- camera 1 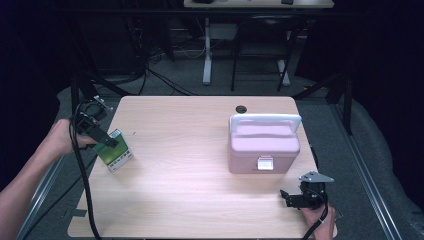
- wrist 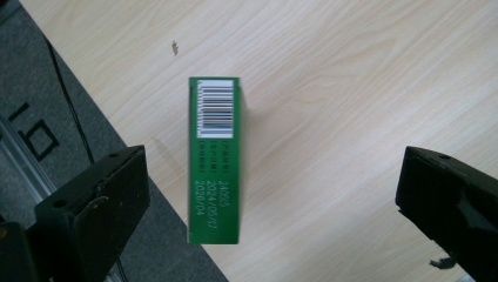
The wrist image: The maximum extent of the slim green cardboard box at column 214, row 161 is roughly 3.6 in.
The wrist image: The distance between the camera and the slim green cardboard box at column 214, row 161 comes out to 5.4 in.
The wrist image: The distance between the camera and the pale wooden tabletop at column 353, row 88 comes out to 10.6 in.
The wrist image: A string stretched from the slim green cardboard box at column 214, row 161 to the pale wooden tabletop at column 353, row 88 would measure 7.7 in.
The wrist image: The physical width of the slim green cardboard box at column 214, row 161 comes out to 1.1 in.
